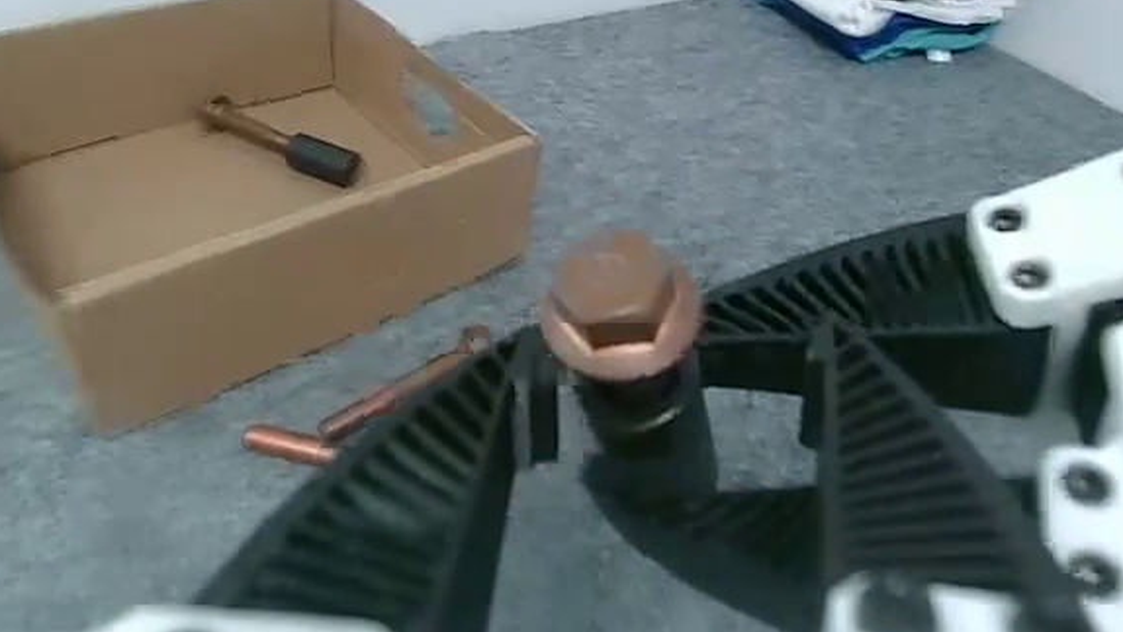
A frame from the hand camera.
Query: To reach the copper bolt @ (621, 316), does the cardboard box @ (186, 265) need to go left or right, judging by the image?
Result: right
Query: Would the copper bolt be narrow enough to fit between fingers spread 3.8 centimeters apart? Answer yes or no.
Result: Yes.
Query: With respect to the camera, is the cardboard box @ (186, 265) moved farther or closer when it's brought to the copper bolt?
Result: closer
